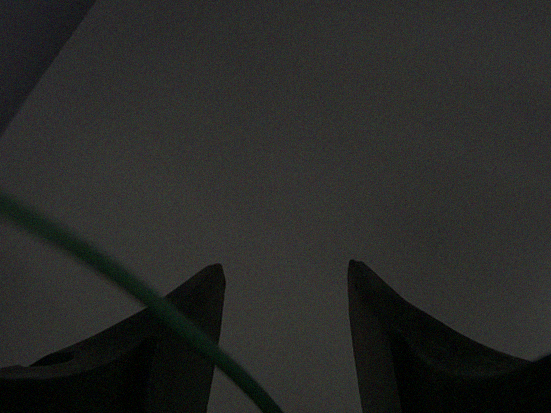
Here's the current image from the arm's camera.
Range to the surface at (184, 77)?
18.3 in
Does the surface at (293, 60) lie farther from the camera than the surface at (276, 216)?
yes
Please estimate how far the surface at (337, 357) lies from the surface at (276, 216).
4.5 in
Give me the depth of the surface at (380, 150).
12.7 in
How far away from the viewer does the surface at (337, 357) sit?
11.0 in
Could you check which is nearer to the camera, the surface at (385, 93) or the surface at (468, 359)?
the surface at (468, 359)
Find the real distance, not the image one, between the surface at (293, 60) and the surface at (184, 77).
5.0 in
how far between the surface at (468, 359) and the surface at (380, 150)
10.5 in
